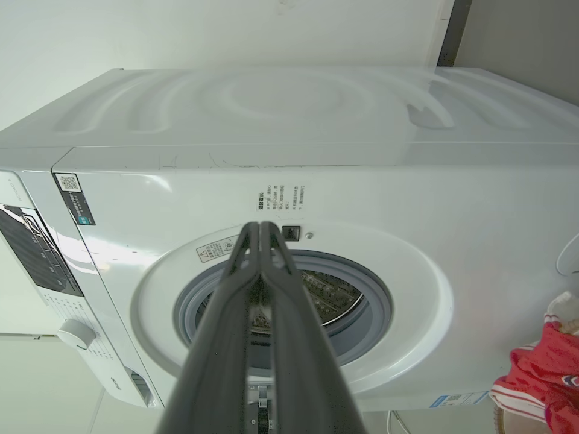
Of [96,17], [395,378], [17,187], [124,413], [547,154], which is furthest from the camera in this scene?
[124,413]

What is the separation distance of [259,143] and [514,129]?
32.1cm

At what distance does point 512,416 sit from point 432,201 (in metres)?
0.411

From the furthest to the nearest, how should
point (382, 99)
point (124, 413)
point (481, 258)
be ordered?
1. point (124, 413)
2. point (382, 99)
3. point (481, 258)

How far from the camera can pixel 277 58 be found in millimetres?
789

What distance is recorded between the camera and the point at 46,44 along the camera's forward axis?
68.7 cm

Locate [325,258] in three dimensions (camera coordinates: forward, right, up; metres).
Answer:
(0.397, 0.047, -0.054)

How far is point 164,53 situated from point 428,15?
26.64 inches

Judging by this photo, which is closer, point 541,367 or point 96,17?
point 541,367

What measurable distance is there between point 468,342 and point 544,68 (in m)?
0.511

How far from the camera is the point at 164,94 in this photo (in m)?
0.484

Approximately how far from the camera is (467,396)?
2.211ft

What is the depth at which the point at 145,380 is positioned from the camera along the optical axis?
543mm

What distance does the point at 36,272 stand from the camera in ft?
1.211

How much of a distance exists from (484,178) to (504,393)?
14.38 inches

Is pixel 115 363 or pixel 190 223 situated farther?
pixel 115 363

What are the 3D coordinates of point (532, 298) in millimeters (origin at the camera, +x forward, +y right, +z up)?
(457, 350, -117)

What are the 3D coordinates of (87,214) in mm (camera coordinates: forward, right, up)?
(303, -221, 2)

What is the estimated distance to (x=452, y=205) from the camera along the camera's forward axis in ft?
1.101

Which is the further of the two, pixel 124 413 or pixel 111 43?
pixel 124 413

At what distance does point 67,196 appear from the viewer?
287 mm

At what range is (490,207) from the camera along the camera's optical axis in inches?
13.48

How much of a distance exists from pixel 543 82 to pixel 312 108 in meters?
0.463
